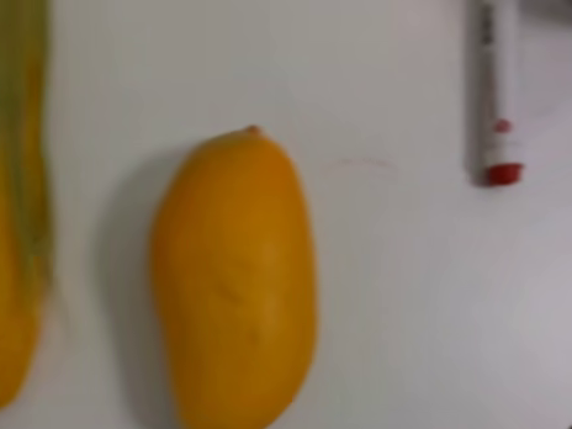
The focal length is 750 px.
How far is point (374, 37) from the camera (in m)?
0.324
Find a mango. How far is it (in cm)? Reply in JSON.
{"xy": [233, 286], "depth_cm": 25.5}
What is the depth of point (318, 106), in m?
0.320
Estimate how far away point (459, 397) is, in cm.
31.9
